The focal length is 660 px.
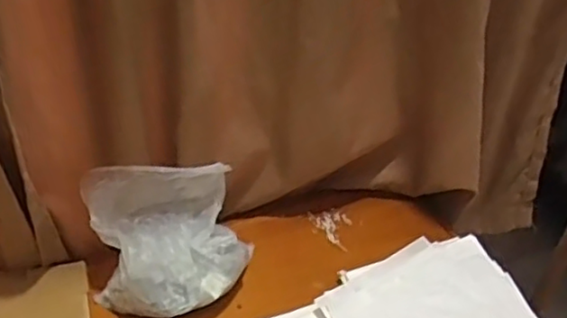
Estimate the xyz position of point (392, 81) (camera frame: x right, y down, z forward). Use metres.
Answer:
(0.159, -0.113, 0.965)

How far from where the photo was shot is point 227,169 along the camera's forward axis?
926 mm

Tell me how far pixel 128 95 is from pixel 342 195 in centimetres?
42.8

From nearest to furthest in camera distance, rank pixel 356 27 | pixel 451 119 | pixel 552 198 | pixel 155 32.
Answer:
pixel 155 32
pixel 356 27
pixel 451 119
pixel 552 198

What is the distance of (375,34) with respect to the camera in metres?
0.893

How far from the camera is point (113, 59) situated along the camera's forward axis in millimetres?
757

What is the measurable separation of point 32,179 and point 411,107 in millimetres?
535

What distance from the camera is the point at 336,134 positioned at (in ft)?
3.078

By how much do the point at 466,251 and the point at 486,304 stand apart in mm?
97

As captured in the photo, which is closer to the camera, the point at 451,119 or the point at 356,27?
the point at 356,27

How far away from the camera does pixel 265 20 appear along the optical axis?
2.661 ft

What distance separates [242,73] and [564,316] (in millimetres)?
1444

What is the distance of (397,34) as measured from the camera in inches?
36.04

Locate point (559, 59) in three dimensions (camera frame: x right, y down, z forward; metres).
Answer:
(0.419, -0.151, 1.006)

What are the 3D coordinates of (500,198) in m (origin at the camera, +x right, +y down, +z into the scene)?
(0.384, 0.070, 1.166)

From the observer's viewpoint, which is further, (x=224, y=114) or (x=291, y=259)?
(x=291, y=259)

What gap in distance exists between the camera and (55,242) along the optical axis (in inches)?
35.54

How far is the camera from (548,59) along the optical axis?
1.014m

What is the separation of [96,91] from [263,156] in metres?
0.264

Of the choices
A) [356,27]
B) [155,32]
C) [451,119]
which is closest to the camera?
[155,32]

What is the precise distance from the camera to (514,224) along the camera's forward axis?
120.9 centimetres

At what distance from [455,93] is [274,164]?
27.5 cm

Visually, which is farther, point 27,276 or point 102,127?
point 27,276
